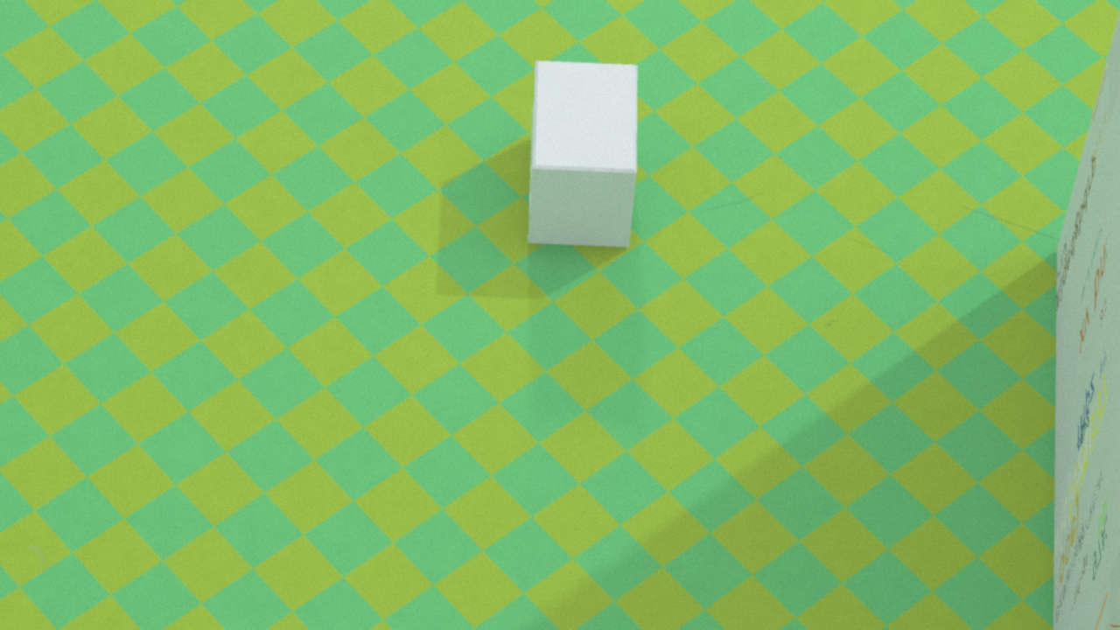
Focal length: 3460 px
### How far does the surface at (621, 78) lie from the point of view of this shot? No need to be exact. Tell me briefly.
Close to 1.11 meters.

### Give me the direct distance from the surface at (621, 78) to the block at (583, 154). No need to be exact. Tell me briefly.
0.03 meters or so.

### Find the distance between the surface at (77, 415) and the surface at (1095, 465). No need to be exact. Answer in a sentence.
It's about 0.32 meters.

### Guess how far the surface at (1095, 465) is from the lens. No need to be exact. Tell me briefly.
About 0.99 meters.

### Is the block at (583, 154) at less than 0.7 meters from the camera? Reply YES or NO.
NO

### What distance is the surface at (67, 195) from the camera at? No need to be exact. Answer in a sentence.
I'd say 1.13 meters.

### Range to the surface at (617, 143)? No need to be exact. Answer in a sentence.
I'd estimate 1.10 meters.

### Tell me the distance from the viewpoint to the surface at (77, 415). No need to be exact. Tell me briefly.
Close to 1.08 meters.

